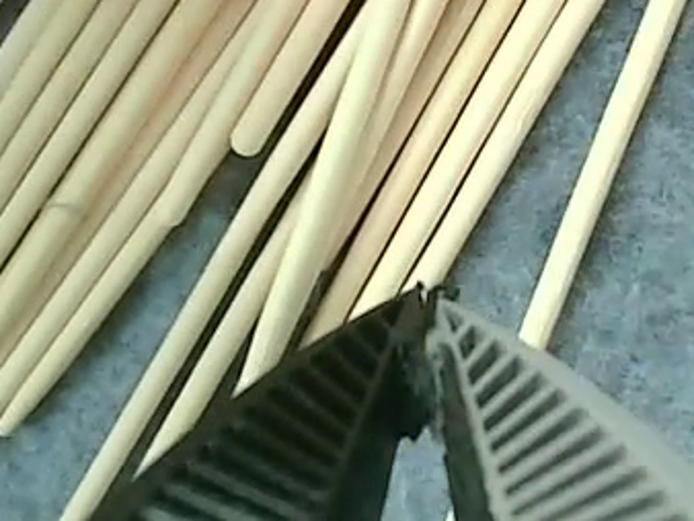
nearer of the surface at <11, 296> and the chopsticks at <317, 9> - the chopsticks at <317, 9>
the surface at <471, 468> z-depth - 10.1 centimetres
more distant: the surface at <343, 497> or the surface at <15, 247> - the surface at <15, 247>
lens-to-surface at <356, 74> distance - 15.8 centimetres
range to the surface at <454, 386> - 11.4 centimetres
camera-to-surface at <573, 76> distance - 15.5 centimetres
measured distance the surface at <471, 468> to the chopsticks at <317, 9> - 8.8 centimetres
